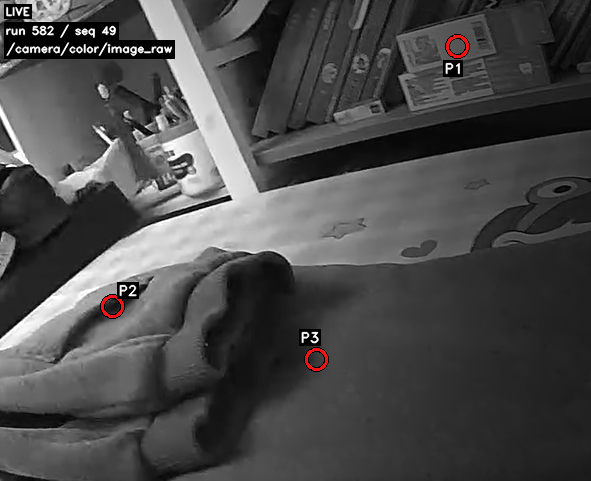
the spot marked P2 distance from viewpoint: 0.34 meters
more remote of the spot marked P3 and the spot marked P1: the spot marked P1
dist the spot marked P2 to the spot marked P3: 0.13 meters
